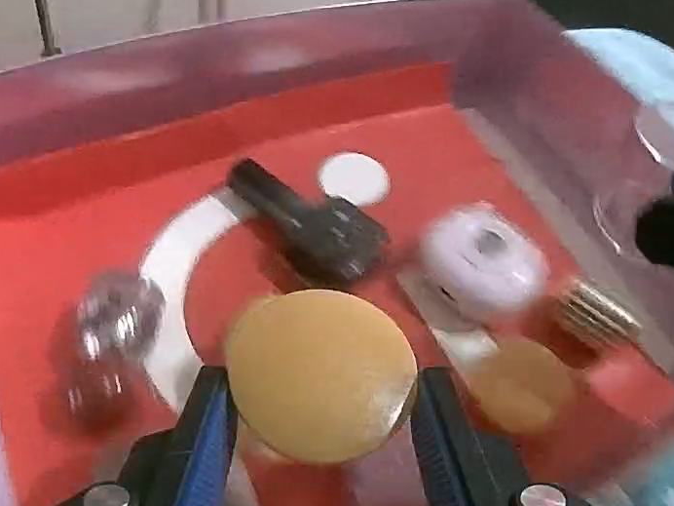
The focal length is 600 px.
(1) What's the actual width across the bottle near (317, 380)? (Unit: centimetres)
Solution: around 3.7cm
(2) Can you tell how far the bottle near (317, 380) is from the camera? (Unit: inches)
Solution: around 4.5in
